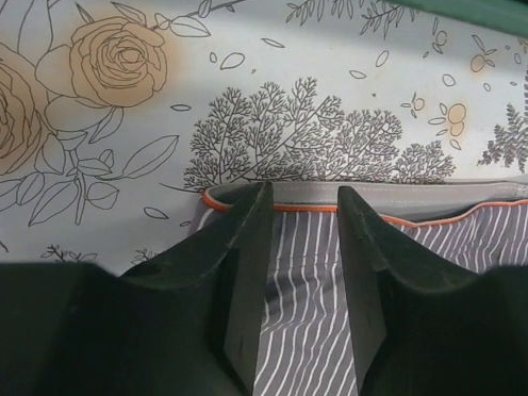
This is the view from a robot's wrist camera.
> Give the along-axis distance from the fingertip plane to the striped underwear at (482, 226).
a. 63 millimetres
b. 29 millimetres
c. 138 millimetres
b
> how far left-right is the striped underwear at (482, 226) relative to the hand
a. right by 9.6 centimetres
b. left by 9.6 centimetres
a
